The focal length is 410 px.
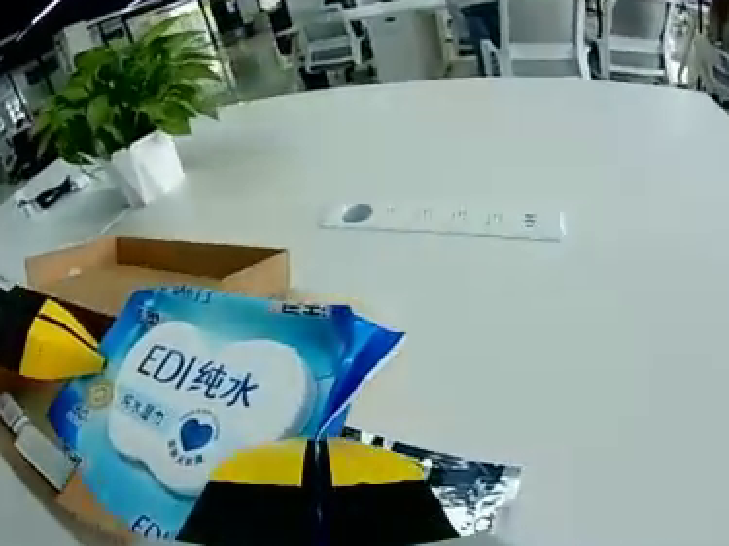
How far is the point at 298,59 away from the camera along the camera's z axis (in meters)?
3.133

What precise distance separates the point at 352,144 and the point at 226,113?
1.963 ft

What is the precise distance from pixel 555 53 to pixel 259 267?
1.995m

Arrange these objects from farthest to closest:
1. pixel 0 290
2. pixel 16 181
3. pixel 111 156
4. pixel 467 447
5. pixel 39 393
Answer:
pixel 16 181
pixel 111 156
pixel 39 393
pixel 467 447
pixel 0 290

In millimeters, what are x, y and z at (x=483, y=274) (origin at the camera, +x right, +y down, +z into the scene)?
(116, 2, 389)

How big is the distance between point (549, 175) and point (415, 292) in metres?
0.269

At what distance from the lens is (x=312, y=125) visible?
818 mm

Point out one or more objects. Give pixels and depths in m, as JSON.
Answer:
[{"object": "white round table", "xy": [626, 325], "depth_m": 0.303}, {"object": "potted plant", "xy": [131, 107], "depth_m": 0.577}, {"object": "pack", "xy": [203, 393], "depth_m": 0.152}, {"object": "box", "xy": [144, 269], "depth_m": 0.484}, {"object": "flush power strip", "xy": [448, 216], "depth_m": 0.471}]

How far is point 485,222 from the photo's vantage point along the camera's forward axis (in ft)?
1.473

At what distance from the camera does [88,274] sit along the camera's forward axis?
1.474 feet

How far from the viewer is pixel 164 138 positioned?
67.6cm

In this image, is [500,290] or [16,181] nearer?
[500,290]

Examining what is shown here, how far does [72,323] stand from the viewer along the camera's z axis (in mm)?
183

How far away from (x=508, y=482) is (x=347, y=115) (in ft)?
2.484

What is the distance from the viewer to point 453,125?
0.673m

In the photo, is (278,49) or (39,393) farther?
(278,49)

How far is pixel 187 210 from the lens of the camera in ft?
2.090

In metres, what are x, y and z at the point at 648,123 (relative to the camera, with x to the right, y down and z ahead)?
(0.515, -0.256, 0.566)
